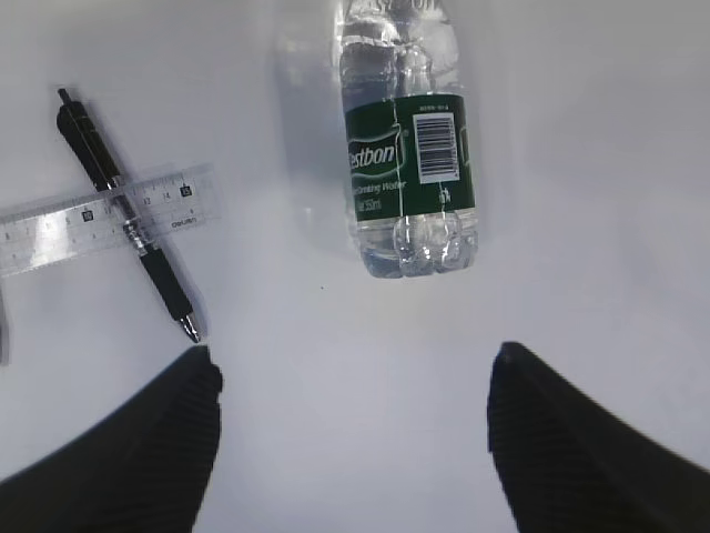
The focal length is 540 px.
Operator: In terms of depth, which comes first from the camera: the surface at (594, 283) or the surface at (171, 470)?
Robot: The surface at (171, 470)
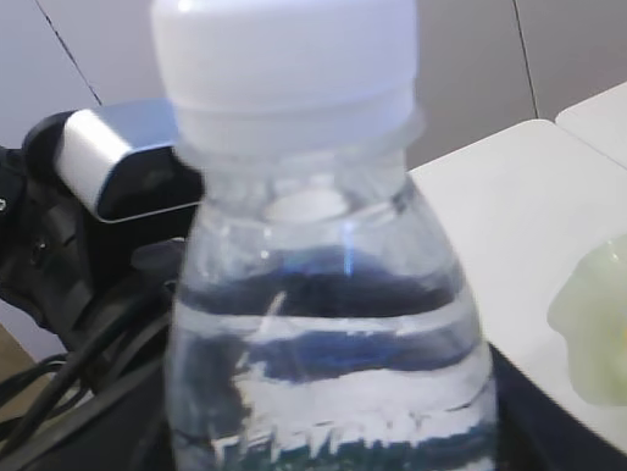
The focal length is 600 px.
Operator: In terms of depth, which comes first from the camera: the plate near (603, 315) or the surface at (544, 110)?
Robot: The plate near (603, 315)
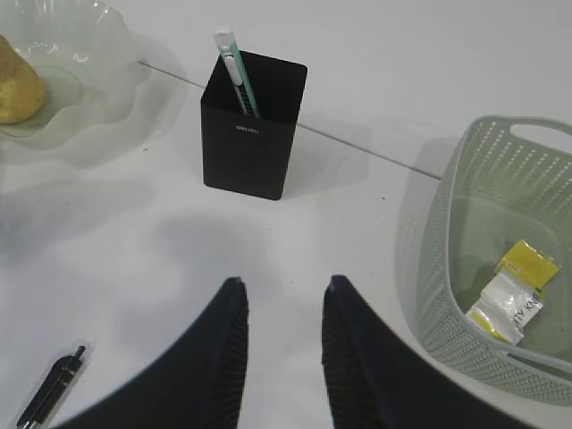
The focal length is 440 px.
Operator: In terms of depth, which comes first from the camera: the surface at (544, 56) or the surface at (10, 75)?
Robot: The surface at (10, 75)
